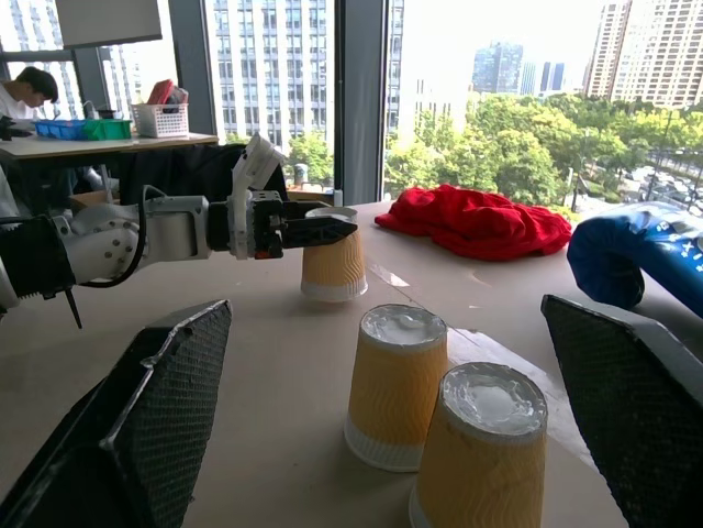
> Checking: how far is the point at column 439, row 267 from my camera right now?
564 mm
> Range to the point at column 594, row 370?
81 mm
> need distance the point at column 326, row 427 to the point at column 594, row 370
247 mm
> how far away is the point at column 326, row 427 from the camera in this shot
302 mm
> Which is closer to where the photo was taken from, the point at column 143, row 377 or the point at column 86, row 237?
The point at column 143, row 377
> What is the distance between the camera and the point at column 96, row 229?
355 mm
